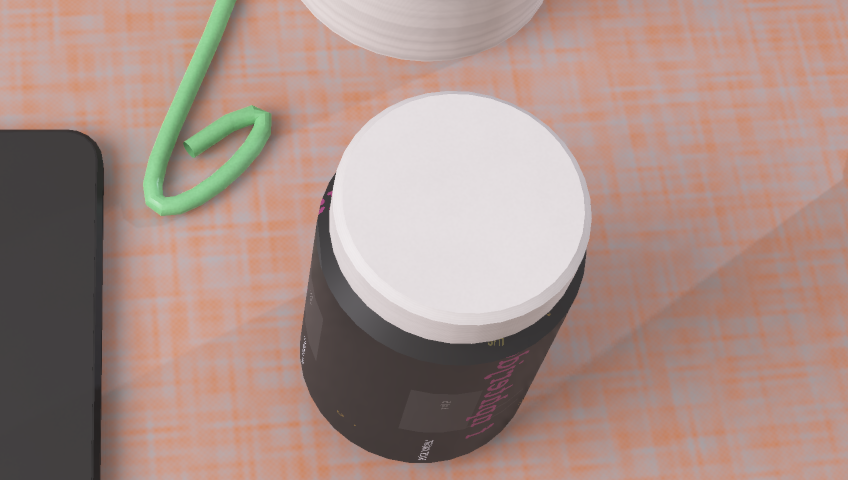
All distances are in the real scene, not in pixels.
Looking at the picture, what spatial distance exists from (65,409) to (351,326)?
0.320ft

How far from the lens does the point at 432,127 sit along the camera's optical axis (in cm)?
38.0

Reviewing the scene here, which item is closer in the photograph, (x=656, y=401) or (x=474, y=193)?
(x=474, y=193)

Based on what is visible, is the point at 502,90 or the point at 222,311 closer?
the point at 222,311

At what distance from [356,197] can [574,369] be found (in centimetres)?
12.2

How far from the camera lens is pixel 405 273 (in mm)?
363

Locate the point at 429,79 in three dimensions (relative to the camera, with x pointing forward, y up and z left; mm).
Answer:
(501, 49, -2)

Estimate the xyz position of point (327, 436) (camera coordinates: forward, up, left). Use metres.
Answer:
(0.449, -0.054, 0.026)

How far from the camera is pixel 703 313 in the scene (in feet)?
1.57

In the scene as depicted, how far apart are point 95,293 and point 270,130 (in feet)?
0.24

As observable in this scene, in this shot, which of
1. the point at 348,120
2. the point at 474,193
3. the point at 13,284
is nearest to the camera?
the point at 474,193

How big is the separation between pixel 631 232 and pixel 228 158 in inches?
4.75

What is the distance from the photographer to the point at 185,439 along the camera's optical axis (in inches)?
17.48

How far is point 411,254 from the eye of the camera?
36.5 cm

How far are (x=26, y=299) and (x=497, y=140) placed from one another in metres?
0.15

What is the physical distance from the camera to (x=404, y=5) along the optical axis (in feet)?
1.57

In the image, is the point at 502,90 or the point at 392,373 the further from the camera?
the point at 502,90

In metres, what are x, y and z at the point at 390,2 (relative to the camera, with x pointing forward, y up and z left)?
(0.477, 0.069, 0.010)

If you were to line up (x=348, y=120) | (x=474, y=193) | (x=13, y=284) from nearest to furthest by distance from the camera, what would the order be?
(x=474, y=193), (x=13, y=284), (x=348, y=120)

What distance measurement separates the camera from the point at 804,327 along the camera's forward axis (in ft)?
1.58

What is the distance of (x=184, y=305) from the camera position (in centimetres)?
46.0

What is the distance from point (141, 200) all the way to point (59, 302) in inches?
1.65

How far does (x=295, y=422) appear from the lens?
17.70 inches
